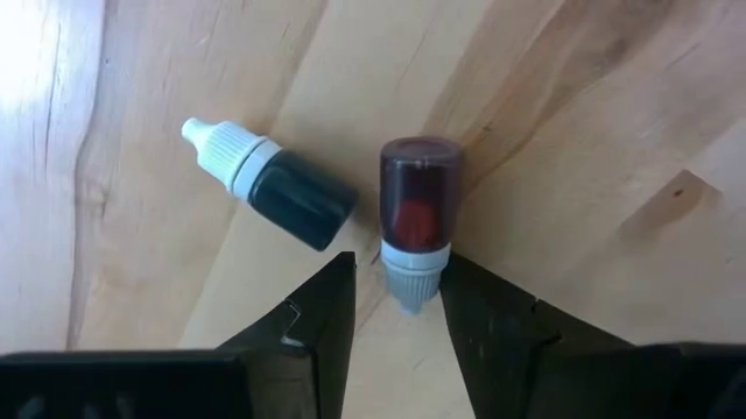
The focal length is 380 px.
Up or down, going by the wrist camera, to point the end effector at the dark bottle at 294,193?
Up

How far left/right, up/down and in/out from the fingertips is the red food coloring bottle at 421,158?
0.001m to the right; 0.036m up; 0.013m back

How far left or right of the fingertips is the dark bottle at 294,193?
0.030m to the left

